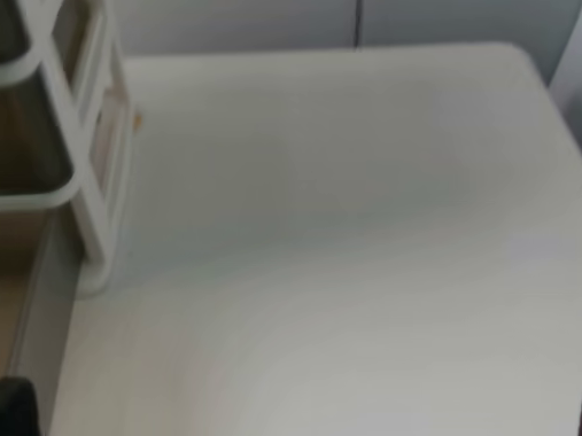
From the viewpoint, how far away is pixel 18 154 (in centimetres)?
40.5

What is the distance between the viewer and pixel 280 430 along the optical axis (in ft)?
1.39

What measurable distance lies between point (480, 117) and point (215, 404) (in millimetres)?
356

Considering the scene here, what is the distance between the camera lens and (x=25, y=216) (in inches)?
17.94

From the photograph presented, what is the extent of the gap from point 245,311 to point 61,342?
12.1cm

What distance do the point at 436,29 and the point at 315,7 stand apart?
0.14 meters

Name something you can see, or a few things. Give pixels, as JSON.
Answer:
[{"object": "cabinet", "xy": [88, 149]}]

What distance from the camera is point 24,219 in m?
0.46

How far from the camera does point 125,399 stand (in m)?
0.43

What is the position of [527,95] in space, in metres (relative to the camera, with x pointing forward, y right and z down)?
(0.652, 0.218, -0.113)

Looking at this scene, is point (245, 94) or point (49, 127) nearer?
point (49, 127)

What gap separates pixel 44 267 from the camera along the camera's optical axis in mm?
419

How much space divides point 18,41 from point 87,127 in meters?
0.10

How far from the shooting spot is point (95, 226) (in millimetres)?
465

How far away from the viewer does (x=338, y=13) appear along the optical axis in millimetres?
753

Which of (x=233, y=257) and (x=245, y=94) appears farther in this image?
(x=245, y=94)

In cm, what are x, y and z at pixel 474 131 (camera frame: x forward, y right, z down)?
(61.7, 16.1, -7.6)
